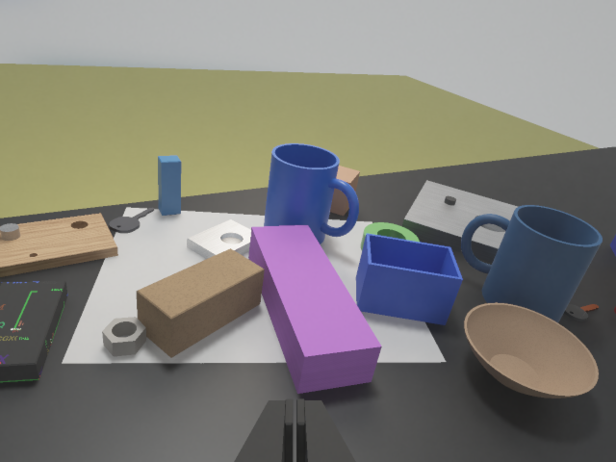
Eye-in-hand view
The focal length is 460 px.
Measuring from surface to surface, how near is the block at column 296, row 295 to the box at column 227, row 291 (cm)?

Roughly 0.4 cm

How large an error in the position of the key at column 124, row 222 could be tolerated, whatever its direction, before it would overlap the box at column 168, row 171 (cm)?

Roughly 0.5 cm

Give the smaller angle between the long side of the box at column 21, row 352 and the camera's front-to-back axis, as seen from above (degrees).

Roughly 18°

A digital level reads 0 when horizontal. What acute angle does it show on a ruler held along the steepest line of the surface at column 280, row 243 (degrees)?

Roughly 0°

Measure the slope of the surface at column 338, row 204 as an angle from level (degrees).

Roughly 90°

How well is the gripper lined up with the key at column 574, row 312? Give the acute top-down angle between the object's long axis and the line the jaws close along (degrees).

Roughly 33°

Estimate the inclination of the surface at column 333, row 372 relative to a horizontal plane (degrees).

Roughly 90°

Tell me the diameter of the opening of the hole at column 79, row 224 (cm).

Roughly 1.5 cm

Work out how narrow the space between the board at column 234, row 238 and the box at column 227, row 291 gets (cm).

Roughly 2.6 cm

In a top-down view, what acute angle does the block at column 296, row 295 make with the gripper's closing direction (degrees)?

Roughly 73°

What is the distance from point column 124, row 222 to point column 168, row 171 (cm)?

Roughly 7.0 cm

